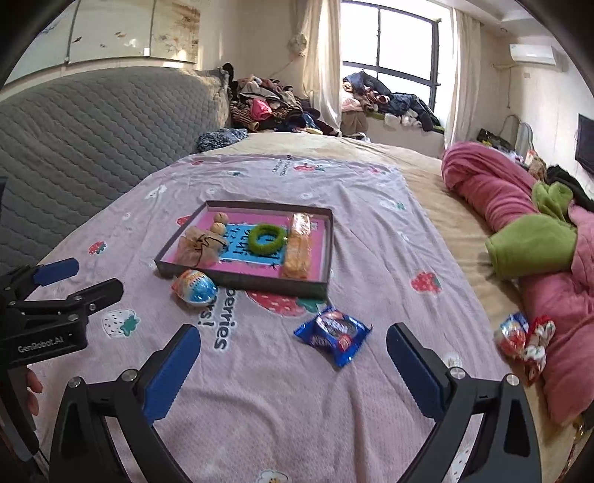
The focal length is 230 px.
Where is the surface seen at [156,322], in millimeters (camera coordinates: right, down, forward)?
(-200, 91, 278)

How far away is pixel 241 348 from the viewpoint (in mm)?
257

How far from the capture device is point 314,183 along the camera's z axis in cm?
64.0

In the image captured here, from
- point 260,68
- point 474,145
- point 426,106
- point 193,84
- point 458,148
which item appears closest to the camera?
point 474,145

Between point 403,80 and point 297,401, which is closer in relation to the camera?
point 297,401

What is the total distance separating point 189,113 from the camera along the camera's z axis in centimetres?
101.7

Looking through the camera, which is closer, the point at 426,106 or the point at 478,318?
the point at 478,318

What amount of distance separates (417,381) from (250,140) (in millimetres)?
1483

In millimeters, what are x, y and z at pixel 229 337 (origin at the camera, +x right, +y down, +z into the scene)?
(-84, 99, 271)

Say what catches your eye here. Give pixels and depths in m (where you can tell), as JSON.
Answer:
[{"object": "pink blanket", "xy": [501, 193]}, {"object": "blue biscuit pack", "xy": [333, 332], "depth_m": 0.257}]

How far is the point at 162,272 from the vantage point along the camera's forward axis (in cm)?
35.8

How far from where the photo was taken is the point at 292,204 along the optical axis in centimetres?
54.6

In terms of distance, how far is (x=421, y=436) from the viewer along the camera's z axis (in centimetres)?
16.1

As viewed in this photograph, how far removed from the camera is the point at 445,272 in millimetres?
374

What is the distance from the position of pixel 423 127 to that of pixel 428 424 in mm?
2987

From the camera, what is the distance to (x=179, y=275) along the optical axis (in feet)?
1.151

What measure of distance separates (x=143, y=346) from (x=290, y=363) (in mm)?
199

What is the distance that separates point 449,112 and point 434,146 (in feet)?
1.742
